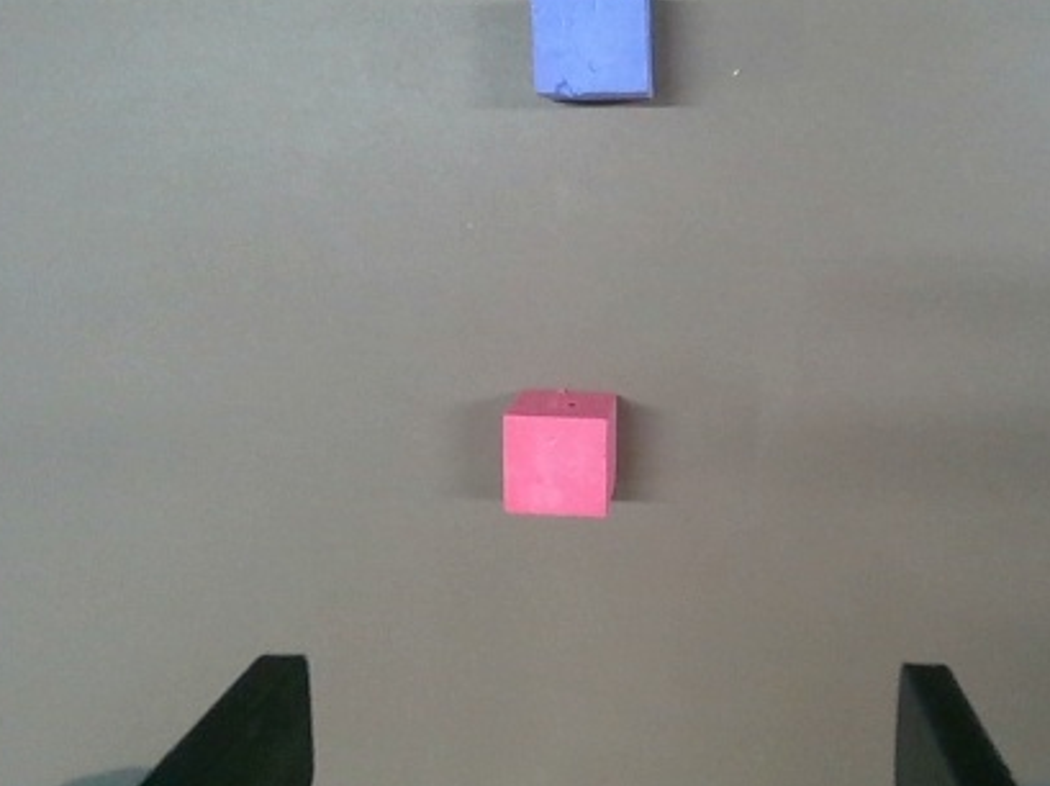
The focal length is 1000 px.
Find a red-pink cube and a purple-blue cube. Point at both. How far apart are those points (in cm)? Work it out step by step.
Red-pink cube: pixel (560, 455), depth ≈ 57.0 cm
Purple-blue cube: pixel (594, 39), depth ≈ 52.9 cm
Offset across the image ≈ 22.7 cm
Depth offset = 57.0 - 52.9 = 4.1 cm
Straight-line distance = √(offset across the image² + depth offset²) = √(22.7² + 4.1²) = 23.1 cm
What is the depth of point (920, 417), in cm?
61.7
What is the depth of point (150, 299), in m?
0.62
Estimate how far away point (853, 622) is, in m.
0.64
